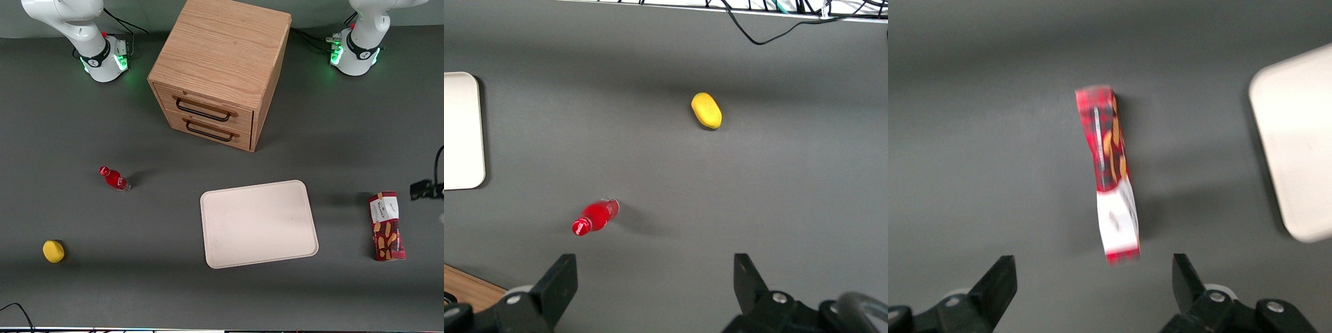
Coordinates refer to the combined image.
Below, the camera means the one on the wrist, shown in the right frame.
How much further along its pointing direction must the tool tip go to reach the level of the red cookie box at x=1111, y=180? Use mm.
153 mm
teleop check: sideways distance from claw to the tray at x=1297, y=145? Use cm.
right 29.3 cm
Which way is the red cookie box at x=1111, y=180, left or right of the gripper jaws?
right
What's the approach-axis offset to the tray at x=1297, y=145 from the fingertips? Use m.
0.249 m
